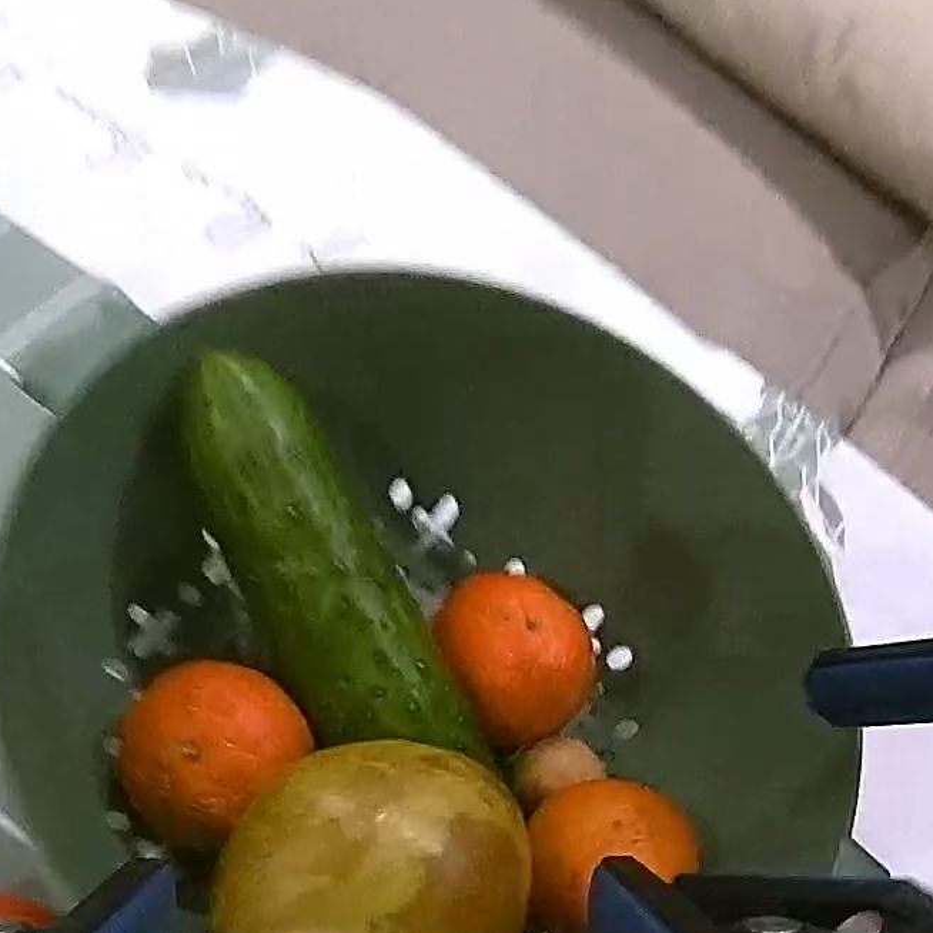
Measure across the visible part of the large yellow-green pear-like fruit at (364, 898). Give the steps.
Real span: about 6.1 cm
Opposite edges: (212, 875), (525, 923)
Span in pixels = sqrt((525 - 212)^2 + (923 - 875)^2) = 317 px
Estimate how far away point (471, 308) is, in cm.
26.4
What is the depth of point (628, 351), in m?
0.262
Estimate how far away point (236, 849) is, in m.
0.201
